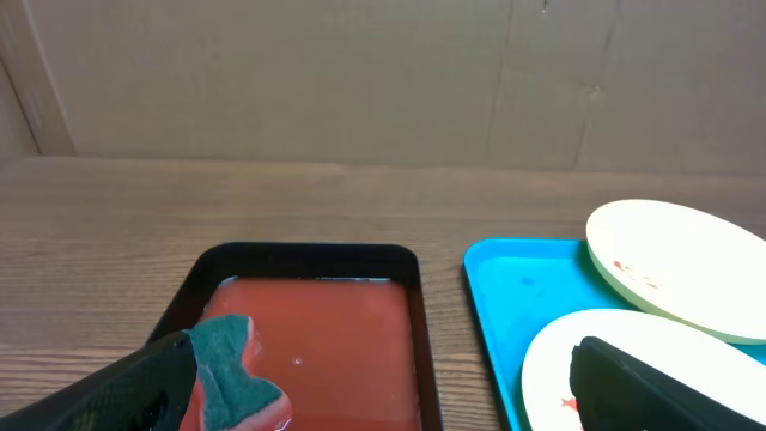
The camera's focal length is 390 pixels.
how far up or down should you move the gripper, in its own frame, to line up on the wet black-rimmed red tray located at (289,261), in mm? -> Move the gripper 122 millimeters down.
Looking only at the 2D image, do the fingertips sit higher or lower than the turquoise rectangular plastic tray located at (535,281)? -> The fingertips are lower in the 2D image.
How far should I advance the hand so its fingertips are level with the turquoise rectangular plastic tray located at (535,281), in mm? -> Roughly 236 millimeters.
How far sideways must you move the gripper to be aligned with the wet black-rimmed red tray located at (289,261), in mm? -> From here, 87 millimeters left.
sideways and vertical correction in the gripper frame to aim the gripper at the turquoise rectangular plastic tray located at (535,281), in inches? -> You'd move 5.7 inches right and 5.8 inches down.
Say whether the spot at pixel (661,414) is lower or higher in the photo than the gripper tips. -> The spot at pixel (661,414) is lower in the photo.
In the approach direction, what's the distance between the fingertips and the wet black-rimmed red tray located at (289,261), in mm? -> I'd say 231 millimeters.
